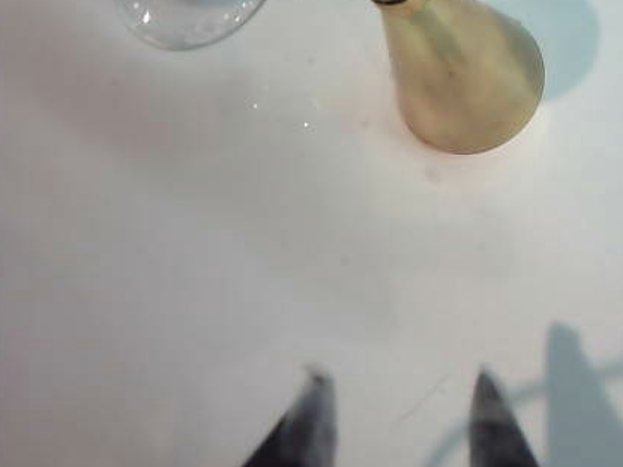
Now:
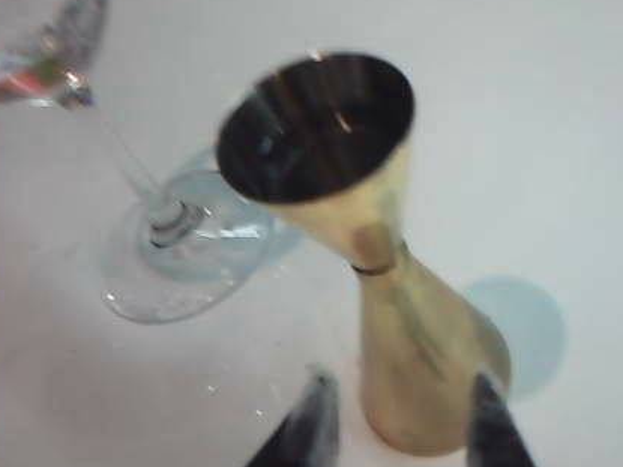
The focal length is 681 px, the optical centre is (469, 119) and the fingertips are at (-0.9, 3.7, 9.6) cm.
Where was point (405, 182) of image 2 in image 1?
out of view
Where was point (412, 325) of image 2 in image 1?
[439, 48]
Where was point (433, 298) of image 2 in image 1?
[458, 18]
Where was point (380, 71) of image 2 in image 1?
out of view
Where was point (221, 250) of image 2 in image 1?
out of view
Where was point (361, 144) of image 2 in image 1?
out of view
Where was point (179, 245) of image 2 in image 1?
out of view
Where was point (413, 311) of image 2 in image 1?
[439, 34]
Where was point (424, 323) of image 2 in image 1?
[451, 44]
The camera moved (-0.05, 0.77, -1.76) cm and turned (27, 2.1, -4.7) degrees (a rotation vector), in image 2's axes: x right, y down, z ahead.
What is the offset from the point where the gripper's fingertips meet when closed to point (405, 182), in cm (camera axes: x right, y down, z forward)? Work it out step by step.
In image 1: out of view, so can't triangulate
Depth by eye ≈ 15.0 cm
Right of the camera = (x - centre x) * depth / focal length = (405 - 469) * 15.0 / 681 = -1.4 cm
Down from the camera = (y - centre y) * depth / focal length = (182 - 119) * 15.0 / 681 = 1.4 cm
From the fingertips = (right, down, depth) - fingertips = (-1.4, 1.4, 15.0) - (-0.9, 3.7, 9.6) = (-0.5, -2.3, 5.4) cm
If I closed now, would that point be between the fingertips? no
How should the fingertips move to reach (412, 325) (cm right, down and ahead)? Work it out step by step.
In image 1: (439, 48)
Lens distortion: small
With the camera's turn undone = (439, 48) rotated by (-27, -2.1, 4.7) degrees = (403, 377)
Disparity in y = 377 - 325 = 52 px
Pixels from centre = 377 - 119 = 258 px
Depth = (focal length * move down - pixels from centre * move ahead) / disparity = (681 * 0.77 - 258 * (-1.76)) / 52 = (524.37 - (-454.08)) / 52 = 978.45 / 52 = 18.8 cm
Right of the camera = (x - centre x) * depth / focal length = (412 - 469) * 18.8 / 681 = -1.6 cm
Down from the camera = (y - centre y) * depth / focal length = (325 - 119) * 18.8 / 681 = 5.7 cm
From the fingertips = (right, down, depth) - fingertips = (-1.6, 5.7, 18.8) - (-0.9, 3.7, 9.6) = (-0.7, 2.0, 9.2) cm
If I closed now, would that point be between the fingertips? no
